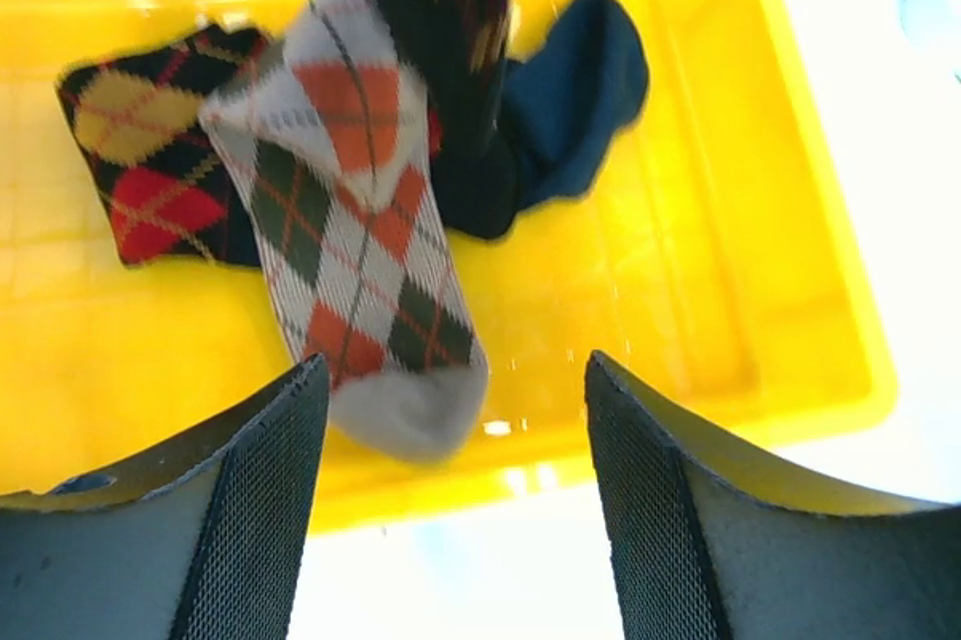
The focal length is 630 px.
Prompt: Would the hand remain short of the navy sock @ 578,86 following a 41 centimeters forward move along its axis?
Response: no

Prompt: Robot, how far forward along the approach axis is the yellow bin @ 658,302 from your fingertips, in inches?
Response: 3.8 inches

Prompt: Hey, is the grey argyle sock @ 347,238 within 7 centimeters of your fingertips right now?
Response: no

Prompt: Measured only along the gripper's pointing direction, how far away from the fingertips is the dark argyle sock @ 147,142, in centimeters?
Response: 10.3 centimeters

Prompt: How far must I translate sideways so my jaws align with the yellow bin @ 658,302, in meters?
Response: right 0.093 meters

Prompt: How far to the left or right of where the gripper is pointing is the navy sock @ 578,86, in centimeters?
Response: right 5.6 centimeters

